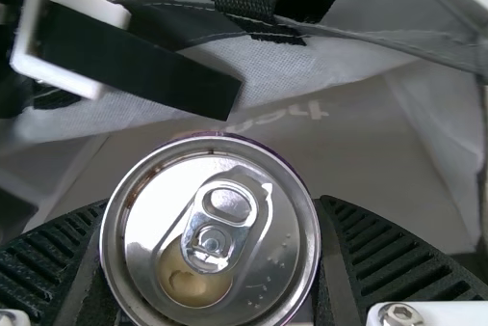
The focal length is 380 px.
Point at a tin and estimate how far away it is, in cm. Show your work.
Location: (210, 233)
Edges: (112, 289), (310, 197)
Size in pixels = √((310 - 112)² + (289 - 197)²) = 218 px
Actual size ≈ 5.3 cm
Depth = focal length · actual size / size in pixels = 380 · 5.3 / 218 = 9.2 cm
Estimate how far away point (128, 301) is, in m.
0.092
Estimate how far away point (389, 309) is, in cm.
6.6
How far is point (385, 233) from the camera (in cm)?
9.5
